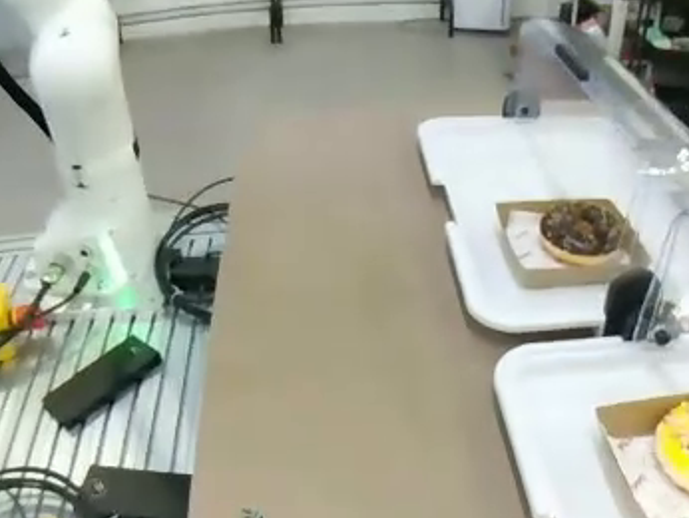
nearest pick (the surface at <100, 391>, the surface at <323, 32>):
The surface at <100, 391>.
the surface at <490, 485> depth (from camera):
53.0 centimeters.
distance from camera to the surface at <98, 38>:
78.8 centimeters.
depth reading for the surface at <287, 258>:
79.4 centimeters.
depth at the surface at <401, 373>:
63.7 centimeters.
